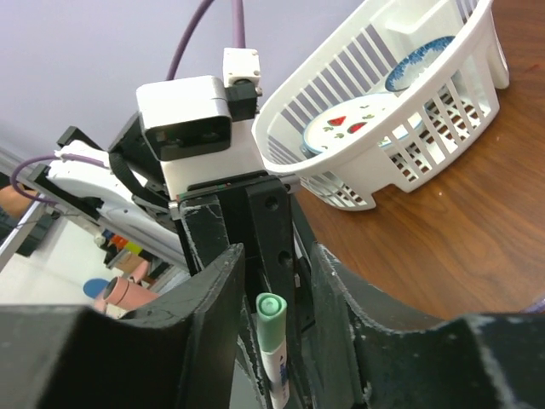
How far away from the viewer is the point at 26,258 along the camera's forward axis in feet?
8.254

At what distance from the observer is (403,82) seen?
1.852ft

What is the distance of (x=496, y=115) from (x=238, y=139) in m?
0.439

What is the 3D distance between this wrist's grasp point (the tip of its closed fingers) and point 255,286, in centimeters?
7.0

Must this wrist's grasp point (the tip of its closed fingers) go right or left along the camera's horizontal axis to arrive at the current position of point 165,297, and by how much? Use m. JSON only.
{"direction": "left", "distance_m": 0.028}

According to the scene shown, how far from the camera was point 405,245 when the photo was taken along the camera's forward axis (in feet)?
1.502

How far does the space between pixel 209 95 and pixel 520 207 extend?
38.3cm

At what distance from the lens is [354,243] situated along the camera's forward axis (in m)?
0.525

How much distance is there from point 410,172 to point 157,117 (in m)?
0.405

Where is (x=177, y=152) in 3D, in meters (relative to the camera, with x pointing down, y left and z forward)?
(-0.031, 0.055, 0.180)

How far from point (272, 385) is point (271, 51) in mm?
618

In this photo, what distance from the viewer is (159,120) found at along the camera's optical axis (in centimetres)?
15.0

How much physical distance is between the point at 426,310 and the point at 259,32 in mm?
547

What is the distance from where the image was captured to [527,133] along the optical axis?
420mm

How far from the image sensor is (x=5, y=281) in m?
2.325

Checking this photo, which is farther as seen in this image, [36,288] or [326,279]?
[36,288]

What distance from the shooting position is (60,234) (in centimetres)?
281.2

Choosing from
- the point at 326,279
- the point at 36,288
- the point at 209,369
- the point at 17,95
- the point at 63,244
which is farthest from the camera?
the point at 63,244

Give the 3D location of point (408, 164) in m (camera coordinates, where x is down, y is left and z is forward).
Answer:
(-0.064, -0.184, 0.476)

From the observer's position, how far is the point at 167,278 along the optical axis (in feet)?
3.032

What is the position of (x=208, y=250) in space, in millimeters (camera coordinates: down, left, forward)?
(22, 38, 181)

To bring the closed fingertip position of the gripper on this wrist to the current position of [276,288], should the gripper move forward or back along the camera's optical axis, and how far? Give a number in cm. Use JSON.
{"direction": "forward", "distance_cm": 3.7}

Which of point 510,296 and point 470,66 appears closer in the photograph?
point 510,296

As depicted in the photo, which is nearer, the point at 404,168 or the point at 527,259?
the point at 527,259

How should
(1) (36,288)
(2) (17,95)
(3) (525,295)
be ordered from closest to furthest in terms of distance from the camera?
(3) (525,295) → (2) (17,95) → (1) (36,288)

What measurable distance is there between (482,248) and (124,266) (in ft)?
4.699

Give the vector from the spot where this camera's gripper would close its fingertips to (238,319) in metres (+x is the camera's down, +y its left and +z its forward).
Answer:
(0.024, 0.014, -0.022)
